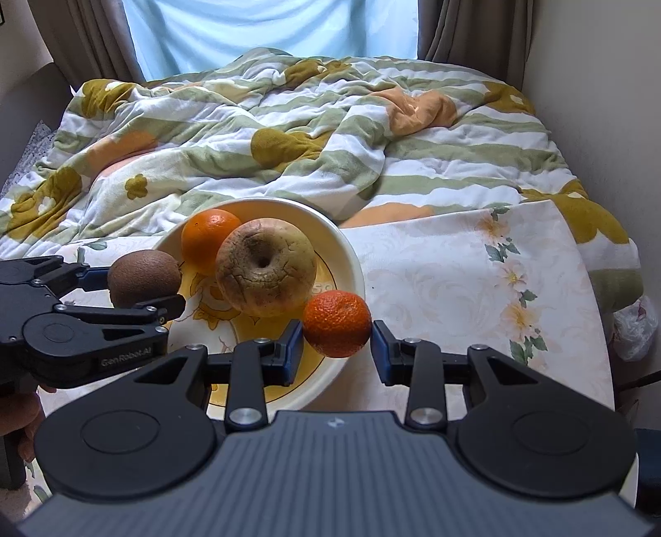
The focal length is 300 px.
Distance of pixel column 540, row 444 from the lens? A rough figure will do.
Somewhere near 4 cm.
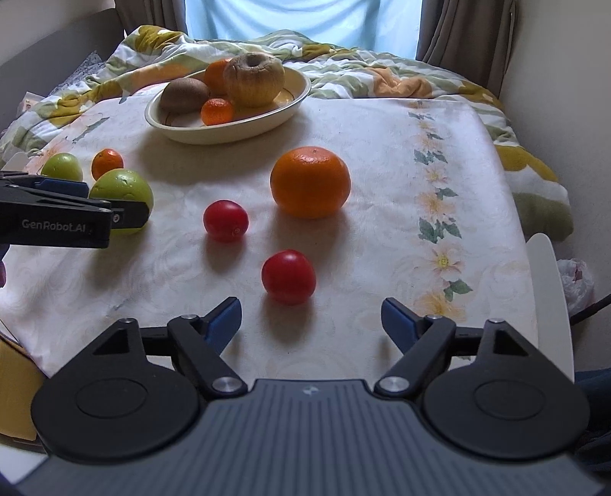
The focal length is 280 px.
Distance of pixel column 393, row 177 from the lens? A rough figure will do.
Somewhere near 24 cm.
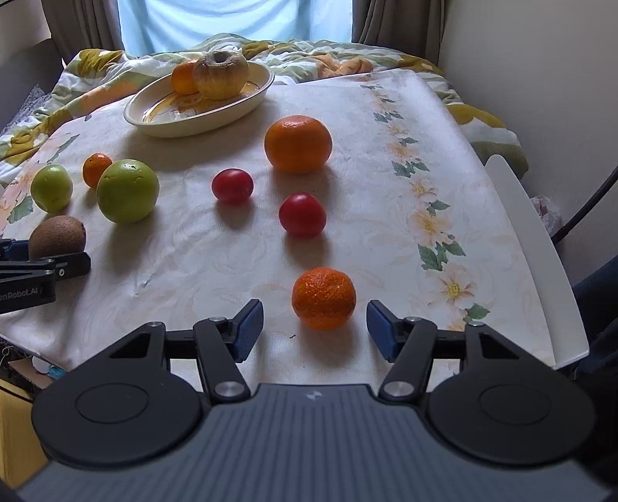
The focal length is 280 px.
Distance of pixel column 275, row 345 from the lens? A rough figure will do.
Somewhere near 15 cm.
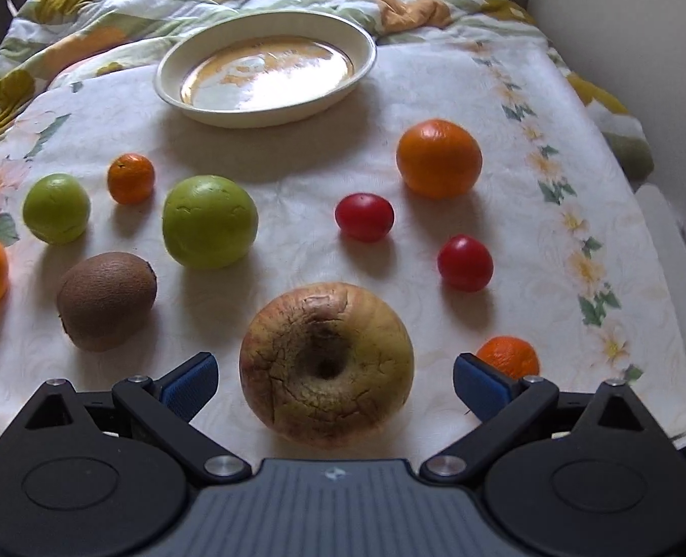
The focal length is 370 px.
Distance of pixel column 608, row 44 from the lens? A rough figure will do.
Somewhere near 65 cm.
